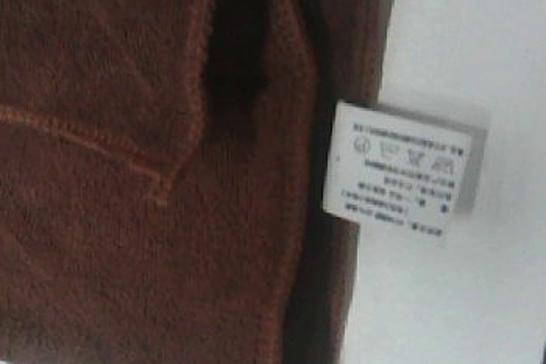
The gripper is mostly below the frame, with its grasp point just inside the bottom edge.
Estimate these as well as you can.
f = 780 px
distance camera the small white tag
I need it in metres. Approximately 0.172m.
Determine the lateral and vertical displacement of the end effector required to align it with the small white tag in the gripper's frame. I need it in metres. Shift it 0.033m to the right and 0.007m up.
